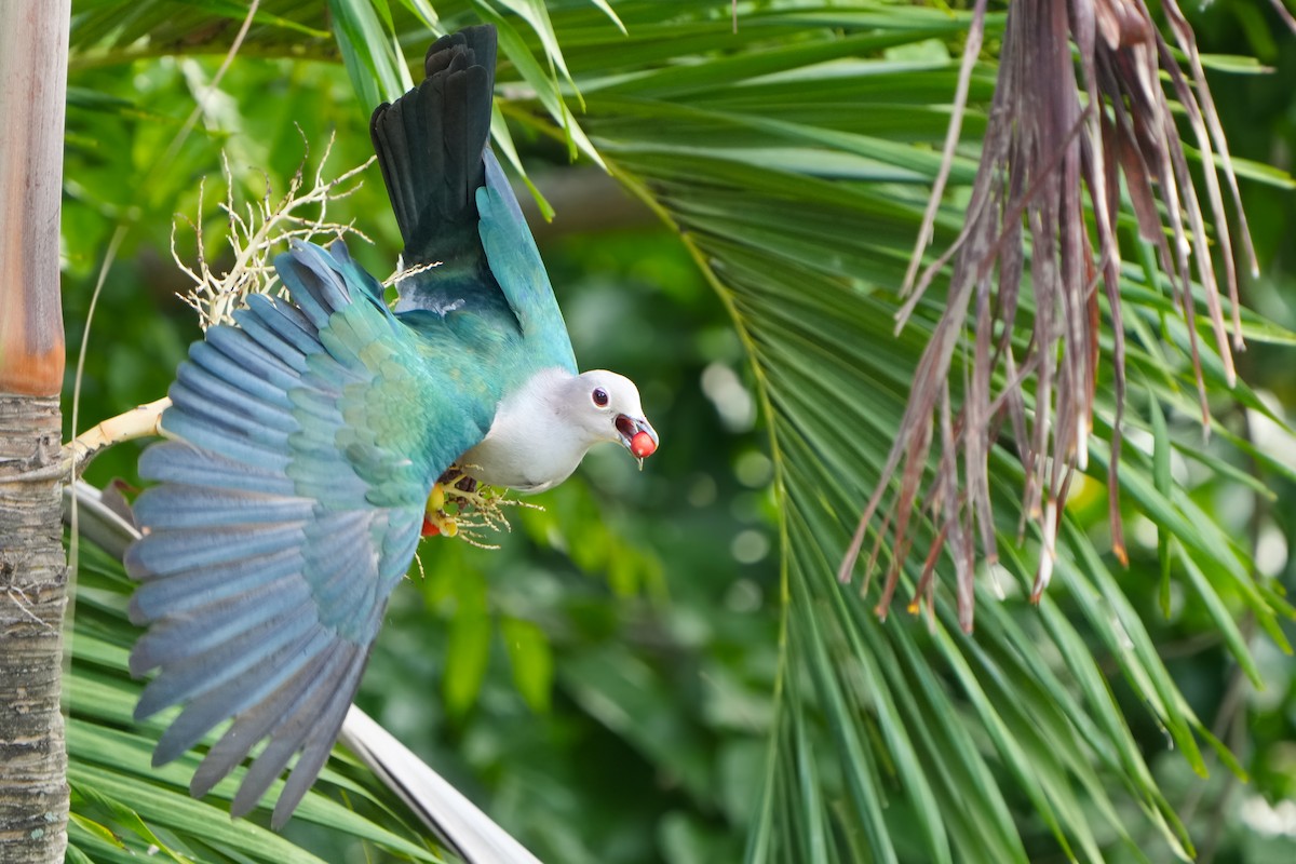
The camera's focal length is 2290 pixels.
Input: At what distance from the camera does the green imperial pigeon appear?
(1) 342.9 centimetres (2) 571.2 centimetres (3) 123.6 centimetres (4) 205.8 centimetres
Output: (3)
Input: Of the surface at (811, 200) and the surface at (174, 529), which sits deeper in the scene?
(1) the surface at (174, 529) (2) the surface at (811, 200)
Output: (2)
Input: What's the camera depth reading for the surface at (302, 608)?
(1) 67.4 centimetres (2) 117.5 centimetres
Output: (2)
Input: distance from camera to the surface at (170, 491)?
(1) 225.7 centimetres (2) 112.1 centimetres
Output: (2)
